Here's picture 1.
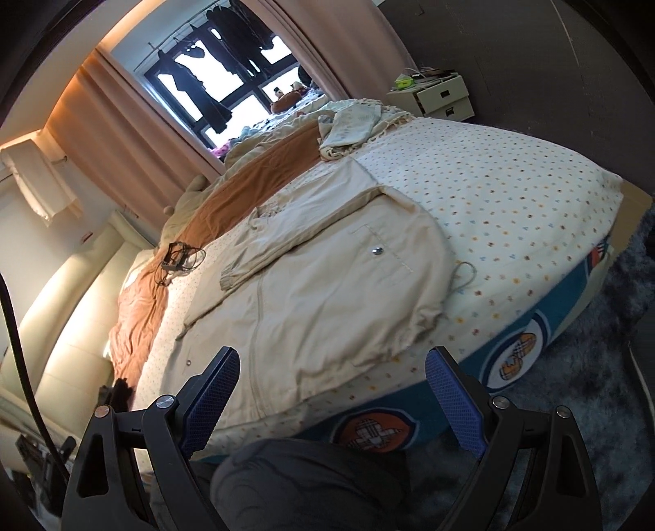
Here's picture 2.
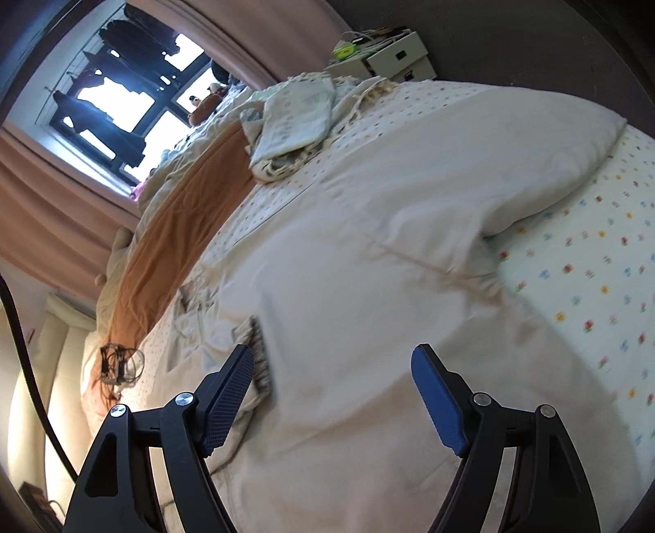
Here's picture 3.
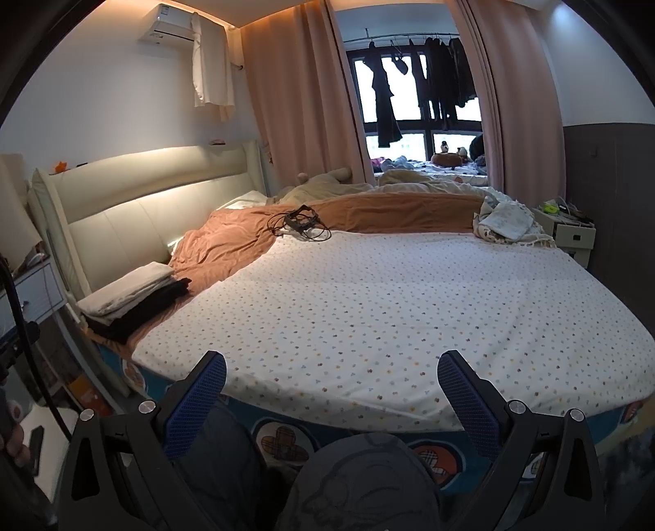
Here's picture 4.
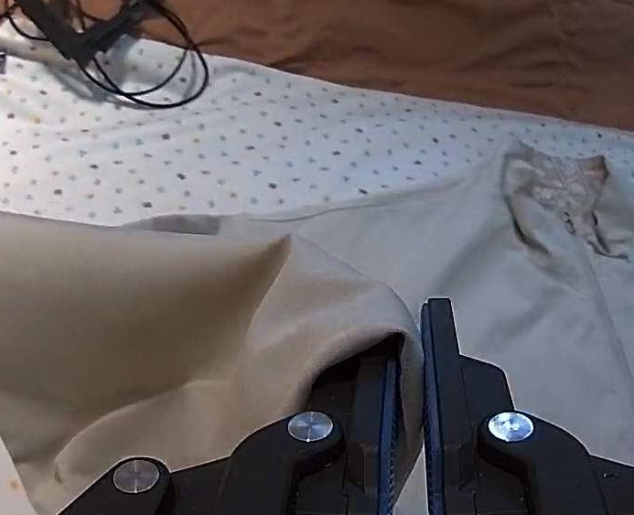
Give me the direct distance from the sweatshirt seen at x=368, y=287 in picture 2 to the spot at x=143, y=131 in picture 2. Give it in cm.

Somewhere around 244.5 cm.

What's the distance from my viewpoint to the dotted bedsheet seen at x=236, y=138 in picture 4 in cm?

About 52.7 cm from the camera.

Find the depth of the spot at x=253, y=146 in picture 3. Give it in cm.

Estimated at 183.0 cm.

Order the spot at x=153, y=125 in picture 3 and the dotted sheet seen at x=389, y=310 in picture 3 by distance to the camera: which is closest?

Looks like the dotted sheet seen at x=389, y=310 in picture 3.

